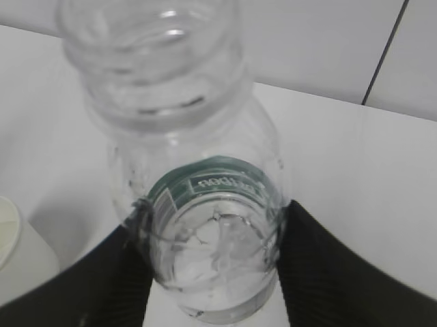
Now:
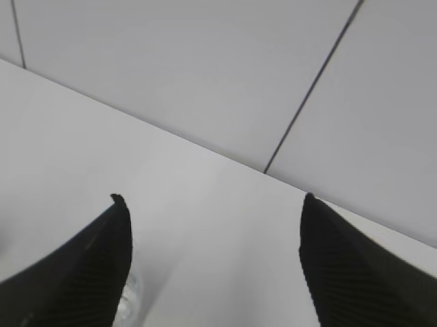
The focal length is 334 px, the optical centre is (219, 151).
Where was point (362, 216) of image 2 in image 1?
out of view
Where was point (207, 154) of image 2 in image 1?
[287, 96]
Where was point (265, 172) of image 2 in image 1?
[364, 102]
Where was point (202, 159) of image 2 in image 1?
[281, 102]
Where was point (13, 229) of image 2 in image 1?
[101, 205]
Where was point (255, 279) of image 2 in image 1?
[372, 230]
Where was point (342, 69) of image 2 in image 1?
out of view
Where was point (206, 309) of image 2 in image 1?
hidden
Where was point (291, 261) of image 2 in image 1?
[415, 205]
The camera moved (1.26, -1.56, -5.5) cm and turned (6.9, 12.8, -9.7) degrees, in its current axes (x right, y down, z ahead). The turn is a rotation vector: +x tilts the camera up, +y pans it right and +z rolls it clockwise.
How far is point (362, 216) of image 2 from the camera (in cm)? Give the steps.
Same point in image 1: out of view, so can't triangulate
Depth by eye ≈ 47.1 cm
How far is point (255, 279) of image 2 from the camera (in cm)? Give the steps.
Same point in image 1: (372, 230)
Lens distortion: small
With the camera's turn undone = (372, 230) rotated by (-6.9, -12.8, 9.7) degrees = (275, 285)
Parallax in x = 275 − 255 = 20 px
Pixels from centre = 275 − 219 = 56 px
Depth = (focal length × move right − pixels from centre × move ahead) ÷ parallax = (334 × 1.26 − 56 × (-5.5)) ÷ 20 = (420.84 − (-308)) ÷ 20 = 728.84 ÷ 20 = 36.4 cm
